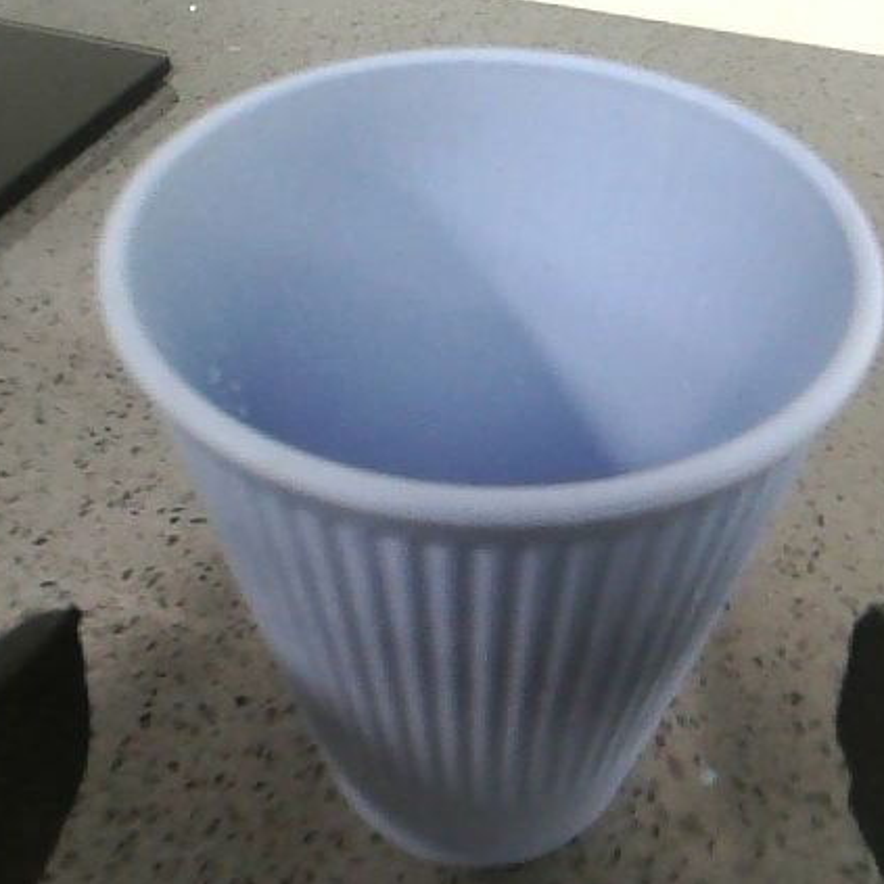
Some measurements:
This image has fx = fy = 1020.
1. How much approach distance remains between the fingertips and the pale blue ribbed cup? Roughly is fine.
~6 centimeters
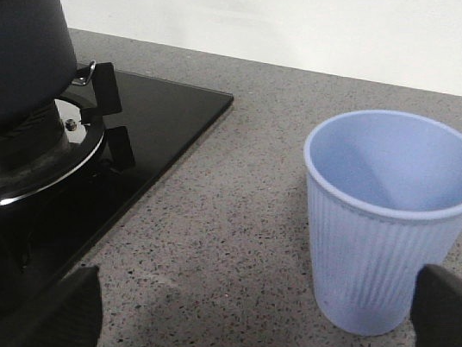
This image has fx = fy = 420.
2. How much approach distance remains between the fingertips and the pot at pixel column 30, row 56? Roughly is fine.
~20 centimeters
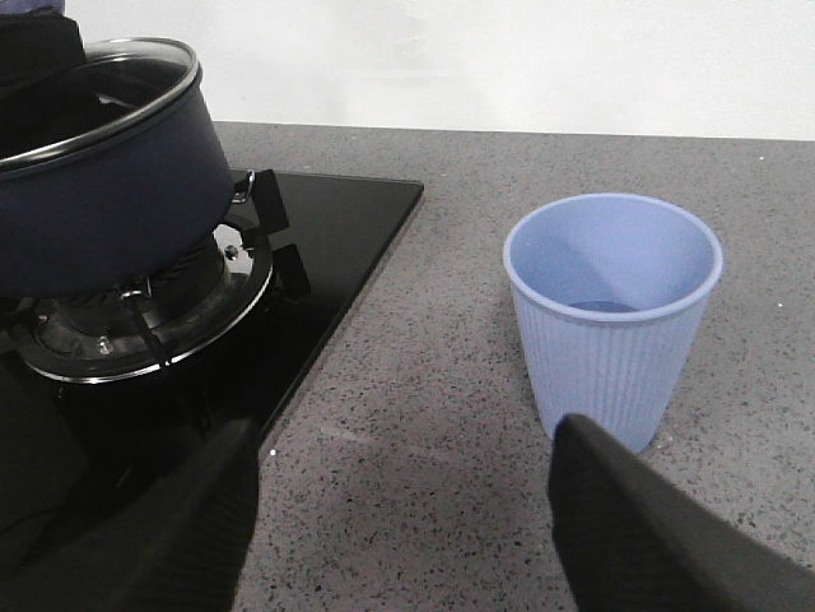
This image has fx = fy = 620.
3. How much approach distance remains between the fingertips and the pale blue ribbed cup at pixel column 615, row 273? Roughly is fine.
~18 centimeters
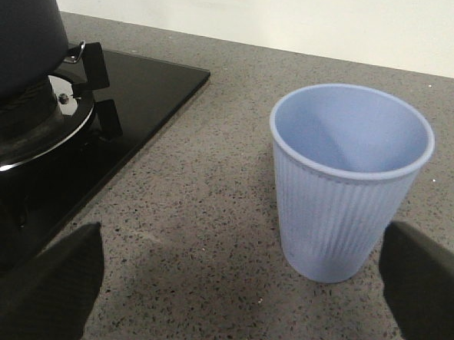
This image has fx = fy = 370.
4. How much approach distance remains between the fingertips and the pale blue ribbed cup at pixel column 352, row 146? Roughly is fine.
~12 centimeters
